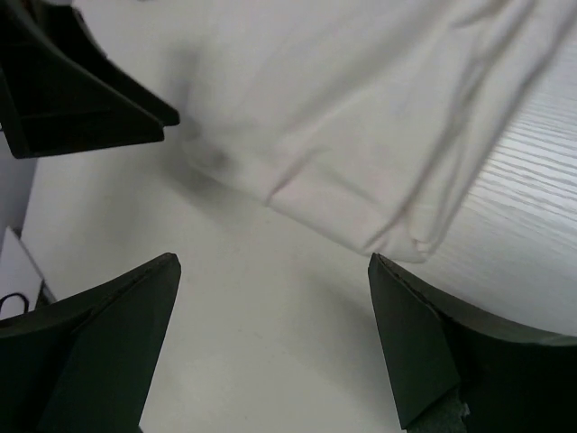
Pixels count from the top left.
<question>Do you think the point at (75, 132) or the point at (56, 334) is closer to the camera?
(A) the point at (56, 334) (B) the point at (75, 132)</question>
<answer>(A) the point at (56, 334)</answer>
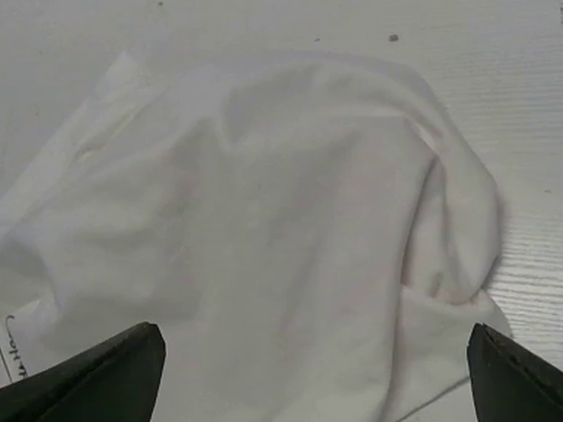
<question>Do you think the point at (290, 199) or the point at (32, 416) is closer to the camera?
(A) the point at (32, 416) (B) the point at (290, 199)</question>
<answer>(A) the point at (32, 416)</answer>
